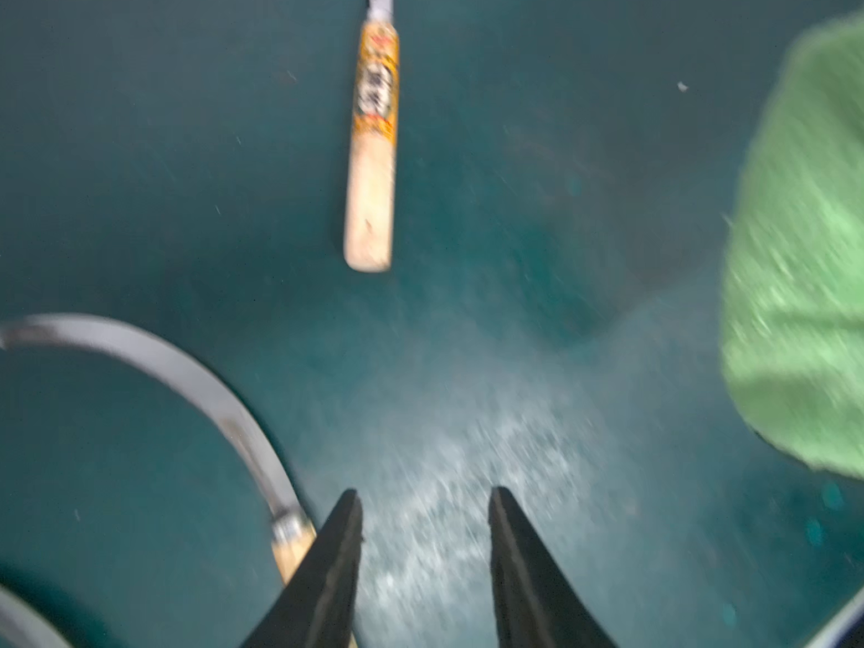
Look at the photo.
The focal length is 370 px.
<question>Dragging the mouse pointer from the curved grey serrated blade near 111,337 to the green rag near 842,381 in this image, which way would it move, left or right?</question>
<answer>Right</answer>
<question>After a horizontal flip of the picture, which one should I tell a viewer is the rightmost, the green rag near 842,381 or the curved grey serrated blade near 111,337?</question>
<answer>The curved grey serrated blade</answer>
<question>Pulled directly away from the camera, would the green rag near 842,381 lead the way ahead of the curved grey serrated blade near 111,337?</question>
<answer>No</answer>
